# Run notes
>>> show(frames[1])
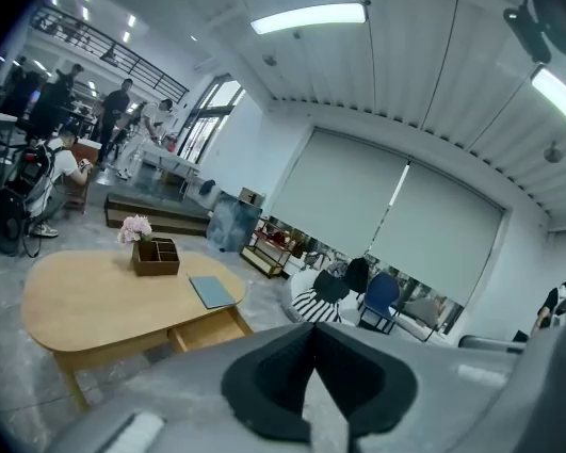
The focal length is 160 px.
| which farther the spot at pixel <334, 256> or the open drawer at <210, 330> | The spot at pixel <334, 256> |
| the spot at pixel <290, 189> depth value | 2.8 metres |
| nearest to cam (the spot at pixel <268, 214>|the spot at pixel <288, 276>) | The spot at pixel <288, 276> |
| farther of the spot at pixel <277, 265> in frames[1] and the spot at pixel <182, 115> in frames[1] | The spot at pixel <182, 115> in frames[1] |
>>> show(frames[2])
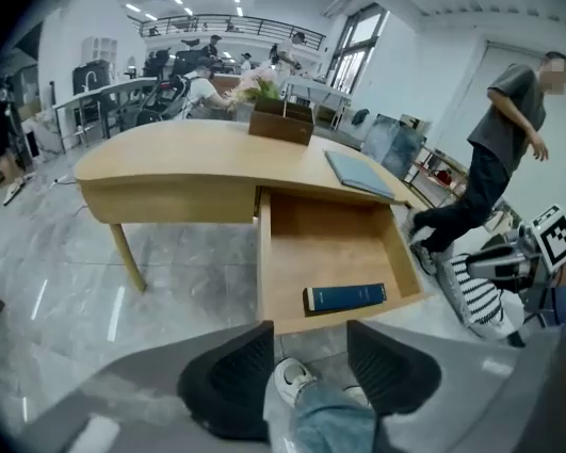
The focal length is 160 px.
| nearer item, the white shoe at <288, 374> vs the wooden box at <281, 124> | The white shoe |
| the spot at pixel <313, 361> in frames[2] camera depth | 0.4 metres |
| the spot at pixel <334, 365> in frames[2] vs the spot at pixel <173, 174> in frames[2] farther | The spot at pixel <334, 365> in frames[2] |
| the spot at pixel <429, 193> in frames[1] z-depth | 1.7 metres |
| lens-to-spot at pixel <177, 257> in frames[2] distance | 0.6 metres |
